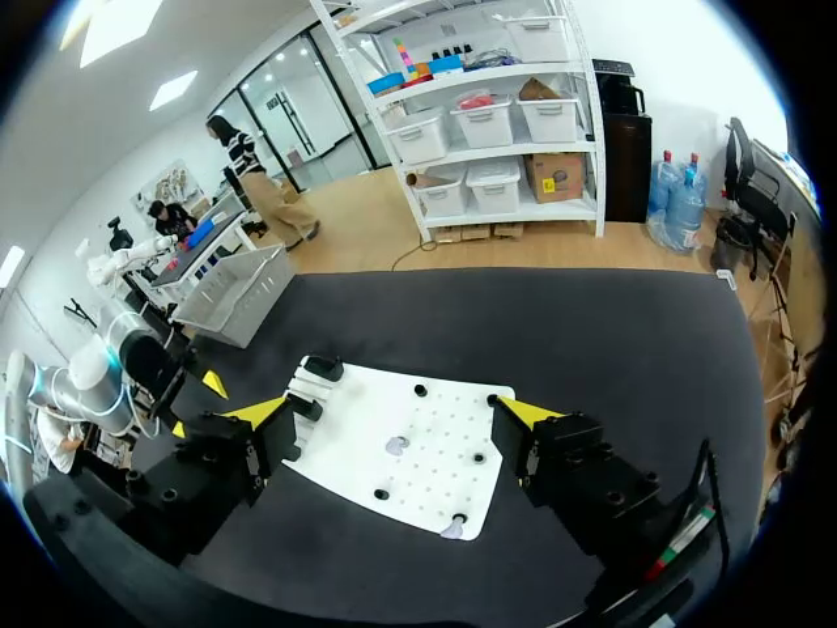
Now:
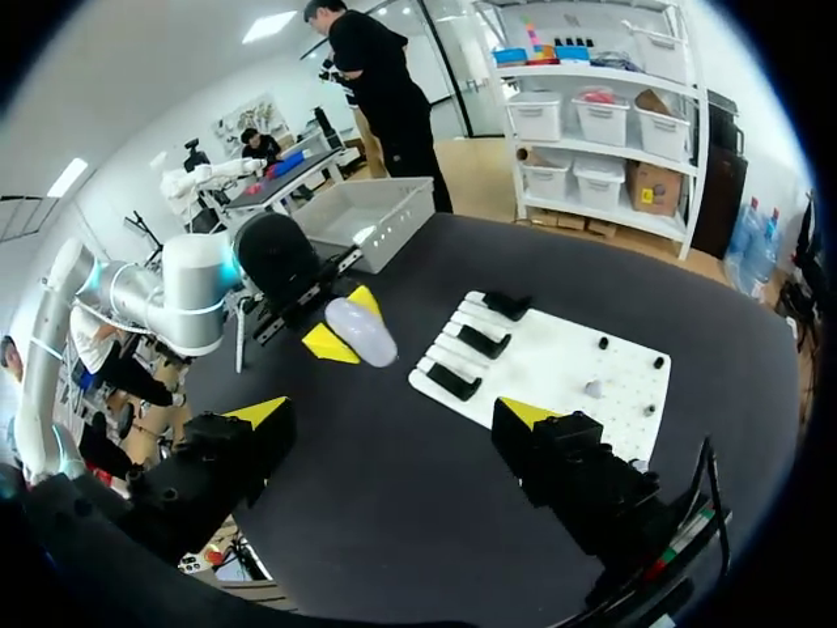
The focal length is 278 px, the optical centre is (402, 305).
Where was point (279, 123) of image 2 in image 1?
[193, 188]
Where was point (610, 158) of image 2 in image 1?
[501, 159]
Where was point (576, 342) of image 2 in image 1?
[392, 392]
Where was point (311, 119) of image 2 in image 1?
[223, 180]
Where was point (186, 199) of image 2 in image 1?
[112, 285]
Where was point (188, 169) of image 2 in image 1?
[112, 251]
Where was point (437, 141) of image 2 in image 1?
[341, 181]
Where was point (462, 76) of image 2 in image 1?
[359, 110]
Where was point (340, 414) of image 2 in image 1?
hidden
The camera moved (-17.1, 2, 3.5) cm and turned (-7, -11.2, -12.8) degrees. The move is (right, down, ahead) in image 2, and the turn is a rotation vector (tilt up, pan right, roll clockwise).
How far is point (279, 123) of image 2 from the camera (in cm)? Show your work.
In image 1: (193, 188)
Lens distortion: too large to triangulate
Depth by eye ≈ 354.7 cm
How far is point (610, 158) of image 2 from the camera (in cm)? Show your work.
In image 1: (501, 159)
Lens distortion: too large to triangulate
Depth by eye ≈ 114.1 cm
